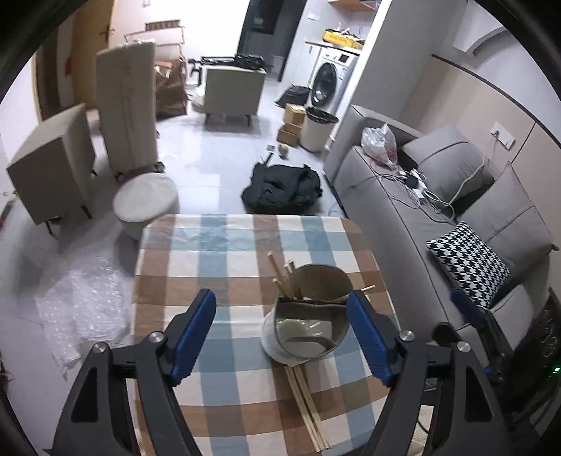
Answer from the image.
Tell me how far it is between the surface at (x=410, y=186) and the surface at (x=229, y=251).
Around 86.2 centimetres
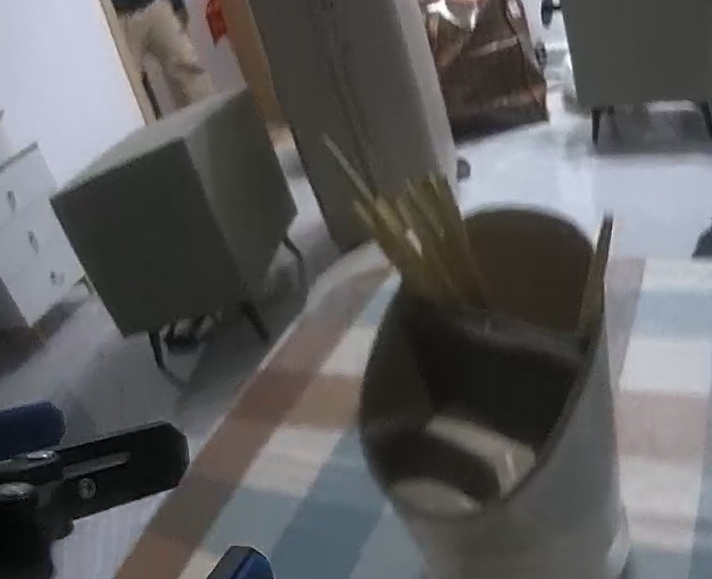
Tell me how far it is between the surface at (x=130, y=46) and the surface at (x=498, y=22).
Around 169.0 centimetres
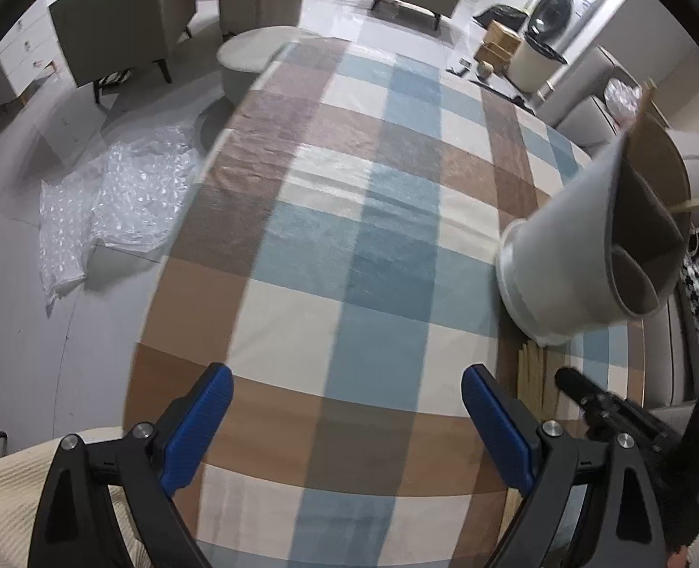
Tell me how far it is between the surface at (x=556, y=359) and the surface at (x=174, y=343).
Around 31.2 centimetres
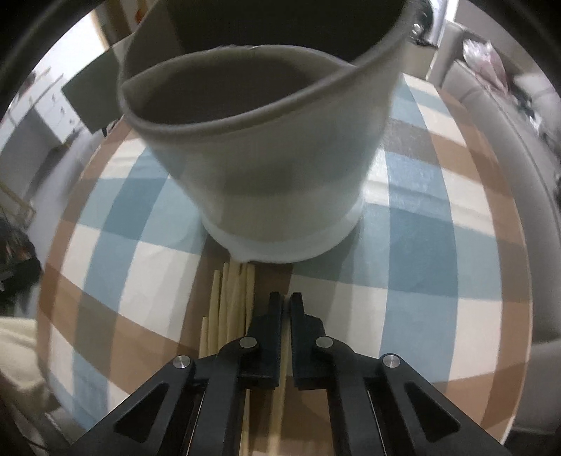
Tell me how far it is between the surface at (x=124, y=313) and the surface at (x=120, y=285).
Around 2.5 centimetres
